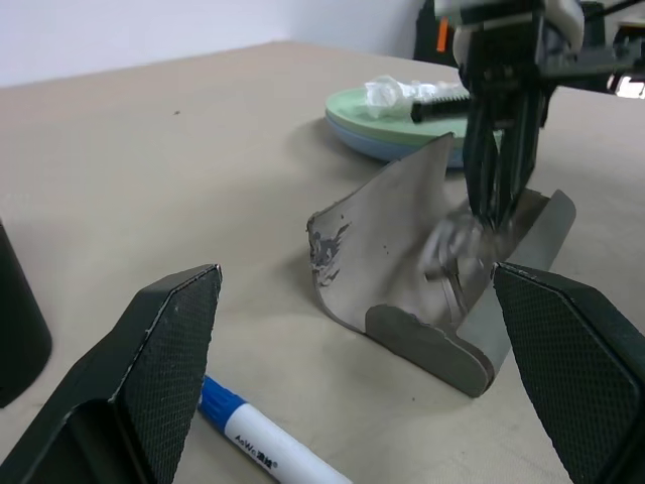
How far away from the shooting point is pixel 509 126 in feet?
0.664

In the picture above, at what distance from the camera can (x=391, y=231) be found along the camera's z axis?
21.8 cm

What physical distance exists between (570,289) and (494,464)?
0.291 ft

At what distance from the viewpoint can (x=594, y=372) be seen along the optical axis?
0.211 feet

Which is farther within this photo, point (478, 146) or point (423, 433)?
point (478, 146)

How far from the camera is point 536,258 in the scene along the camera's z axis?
0.683 feet

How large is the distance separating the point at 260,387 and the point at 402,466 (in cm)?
5.9

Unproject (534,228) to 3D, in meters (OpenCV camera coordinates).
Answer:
(0.116, -0.010, 0.216)

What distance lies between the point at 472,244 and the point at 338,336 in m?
0.096

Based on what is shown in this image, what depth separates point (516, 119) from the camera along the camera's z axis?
20.0cm

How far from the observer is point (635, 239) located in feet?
0.812

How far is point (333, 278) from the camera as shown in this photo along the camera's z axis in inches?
7.67

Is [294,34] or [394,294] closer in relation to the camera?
[394,294]

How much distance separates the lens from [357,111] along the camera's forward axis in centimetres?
39.0

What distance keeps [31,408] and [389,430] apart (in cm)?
13.4

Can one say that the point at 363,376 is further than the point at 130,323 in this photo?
Yes

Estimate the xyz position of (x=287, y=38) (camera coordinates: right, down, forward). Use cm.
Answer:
(-7.1, -43.1, 82.1)

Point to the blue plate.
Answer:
[373, 145]
